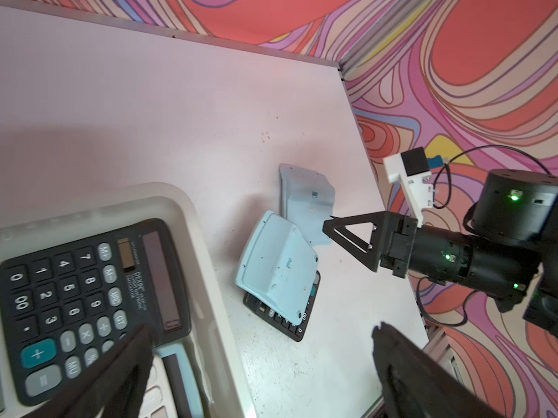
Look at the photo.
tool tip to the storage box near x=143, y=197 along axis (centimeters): 11.3
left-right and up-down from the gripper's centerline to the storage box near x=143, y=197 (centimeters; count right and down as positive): [-9.8, -0.6]
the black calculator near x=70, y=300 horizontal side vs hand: left
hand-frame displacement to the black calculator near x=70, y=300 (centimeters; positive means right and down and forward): [-17.8, 8.5, 9.5]
